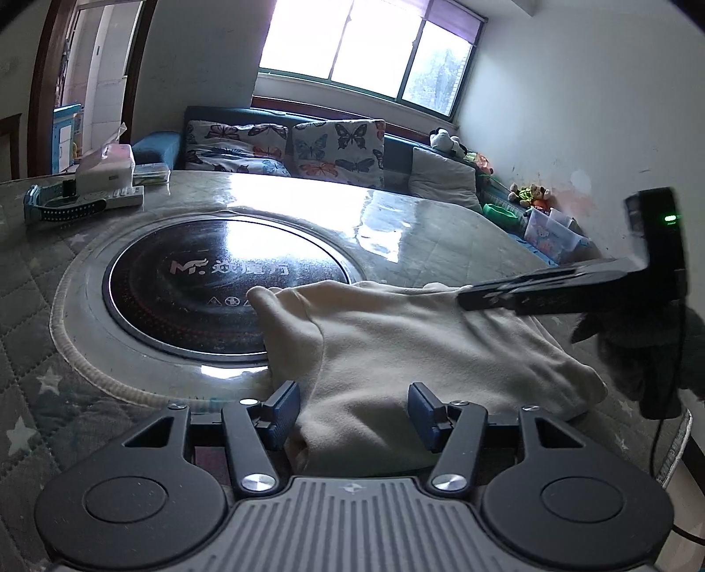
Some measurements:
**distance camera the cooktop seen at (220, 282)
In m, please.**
0.26 meters

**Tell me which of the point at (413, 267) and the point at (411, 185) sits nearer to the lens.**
the point at (413, 267)

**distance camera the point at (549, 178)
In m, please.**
2.02 meters

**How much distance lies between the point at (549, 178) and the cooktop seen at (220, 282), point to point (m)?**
2.57 meters

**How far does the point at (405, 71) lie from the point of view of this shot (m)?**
2.43 meters

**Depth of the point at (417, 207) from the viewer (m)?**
0.61 meters

